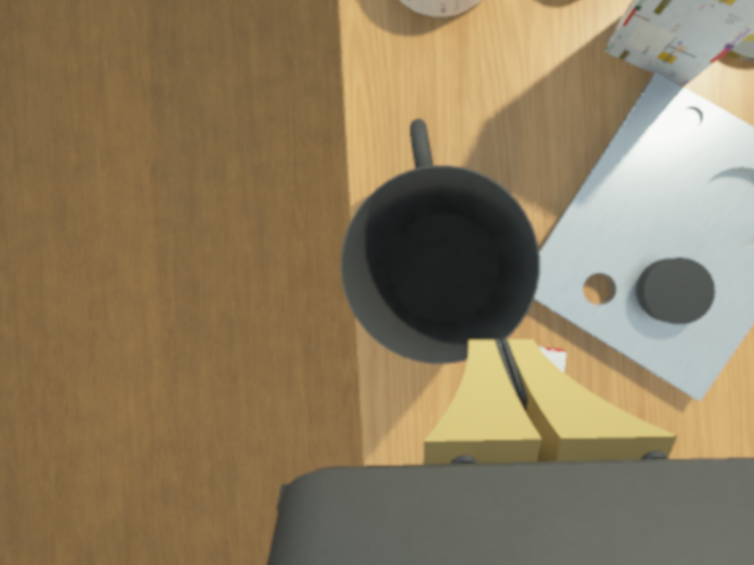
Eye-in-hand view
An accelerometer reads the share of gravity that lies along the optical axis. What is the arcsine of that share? 81 deg
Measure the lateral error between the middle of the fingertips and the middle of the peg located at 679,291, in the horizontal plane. 5.3 in
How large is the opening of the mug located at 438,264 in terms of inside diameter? 3.8 in
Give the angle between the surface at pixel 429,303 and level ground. 0 deg
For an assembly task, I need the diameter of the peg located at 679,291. 1.7 in
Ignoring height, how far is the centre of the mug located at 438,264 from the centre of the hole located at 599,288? 4.3 in
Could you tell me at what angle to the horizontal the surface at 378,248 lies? 84 deg
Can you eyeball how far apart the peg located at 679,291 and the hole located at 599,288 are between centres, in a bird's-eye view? 1.8 in
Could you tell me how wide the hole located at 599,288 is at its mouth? 0.9 in
